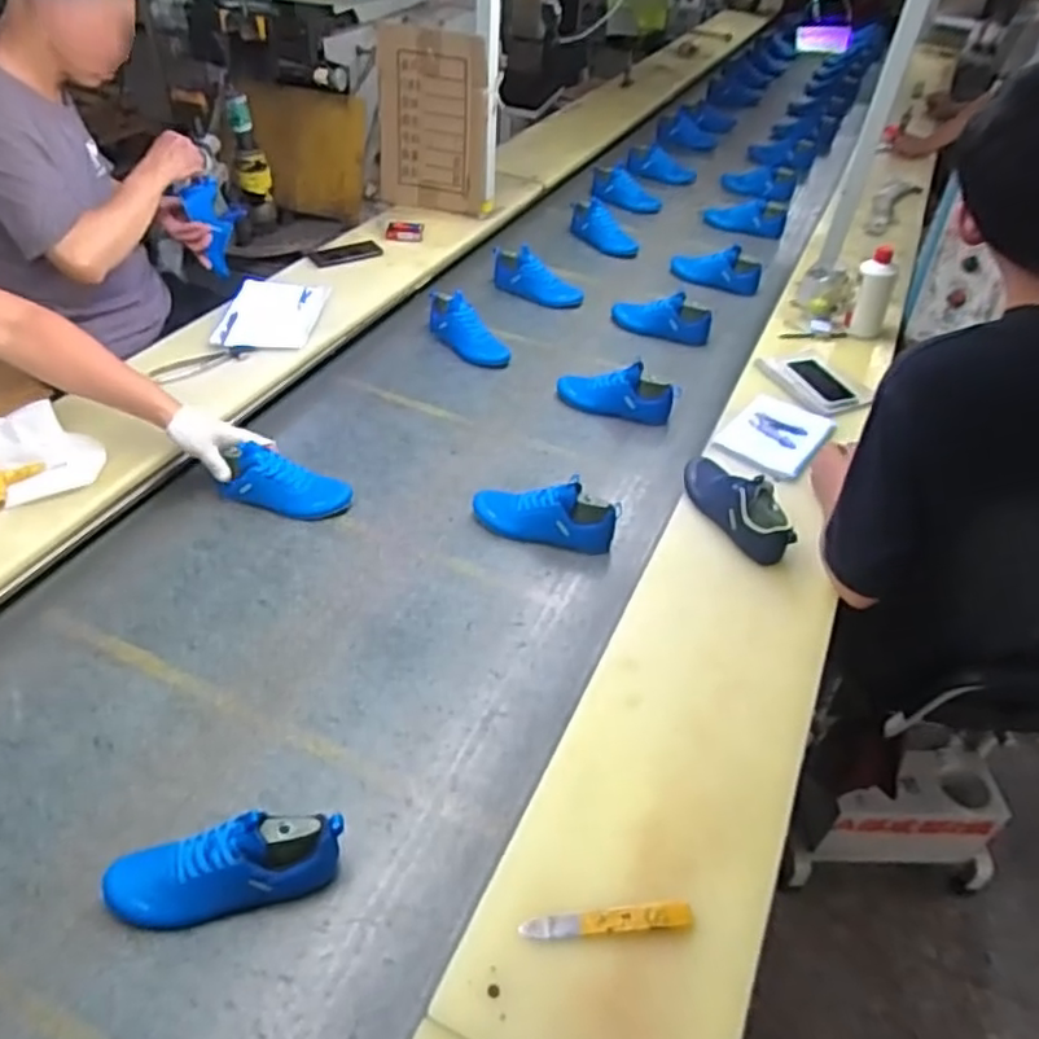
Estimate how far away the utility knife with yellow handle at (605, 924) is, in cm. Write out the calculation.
Opposite edges: (518, 929), (692, 914)
True size across the line of sight ≈ 17.0 cm
Apparent size = sqrt((692 - 518)^2 + (929 - 914)^2) = 175 px
Focal length ≈ 770 px
Distance from the camera = focal length * true size / apparent size = 770 * 17.0 / 175 = 74.8 cm
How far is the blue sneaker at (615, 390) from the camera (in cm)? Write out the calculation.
Opposite edges: (557, 381), (673, 404)
True size across the line of sight ≈ 23.4 cm
Apparent size = sqrt((673 - 557)^2 + (404 - 381)^2) = 118 px
Distance from the camera = focal length * true size / apparent size = 770 * 23.4 / 118 = 152.7 cm
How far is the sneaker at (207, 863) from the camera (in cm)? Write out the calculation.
Opposite edges: (102, 895), (343, 831)
True size across the line of sight ≈ 25.3 cm
Apparent size = sqrt((343 - 102)^2 + (895 - 831)^2) = 249 px
Distance from the camera = focal length * true size / apparent size = 770 * 25.3 / 249 = 78.2 cm
